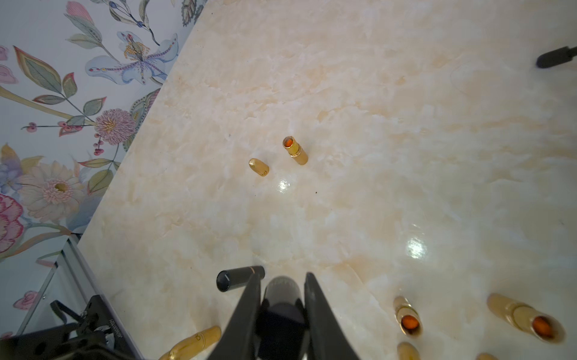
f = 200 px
Check whether pixel [408, 263] lies at a greater depth than pixel [43, 184].
no
From where this photo was taken, how far away is pixel [108, 175]?
55.0 centimetres
Is pixel [450, 277] at a shallower depth than pixel [43, 26]?
yes
Measure the straight-line distance from pixel [408, 263] to pixel [43, 26].
71.6 centimetres
distance from camera to pixel [396, 194]?
24.3 centimetres
What's the camera's distance to pixel [337, 315]?
23.2 centimetres
Using depth, how far is pixel [337, 315] from pixel [108, 175]?
64.0 centimetres
Pixel [43, 184] to pixel [450, 277], how far?
75.5 centimetres
